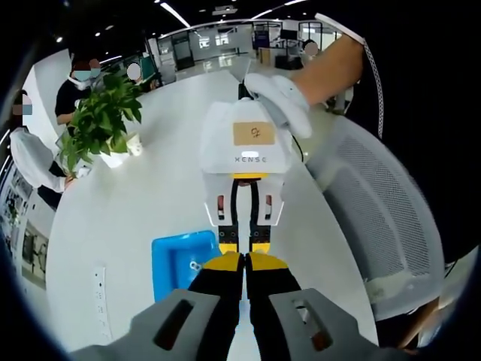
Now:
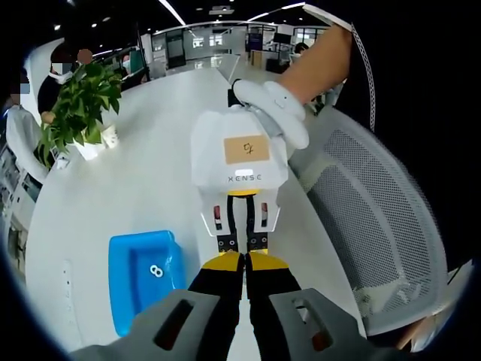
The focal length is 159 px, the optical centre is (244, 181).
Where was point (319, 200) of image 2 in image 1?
[334, 199]
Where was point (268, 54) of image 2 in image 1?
[276, 51]
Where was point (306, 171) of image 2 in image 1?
[322, 174]
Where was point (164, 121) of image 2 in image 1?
[186, 128]
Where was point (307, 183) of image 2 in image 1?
[323, 184]
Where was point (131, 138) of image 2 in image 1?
[154, 146]
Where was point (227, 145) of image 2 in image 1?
moved
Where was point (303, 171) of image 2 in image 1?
[320, 174]
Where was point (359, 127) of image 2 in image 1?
[368, 134]
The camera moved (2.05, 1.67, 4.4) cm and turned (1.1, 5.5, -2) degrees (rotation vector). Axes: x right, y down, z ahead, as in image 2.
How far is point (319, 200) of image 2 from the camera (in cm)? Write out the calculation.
Match in image 1: (334, 199)
Lens distortion: too large to triangulate
Depth ≈ 30.6 cm
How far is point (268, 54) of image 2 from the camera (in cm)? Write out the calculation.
Match in image 1: (276, 51)
Lens distortion: too large to triangulate
Depth ≈ 351.8 cm
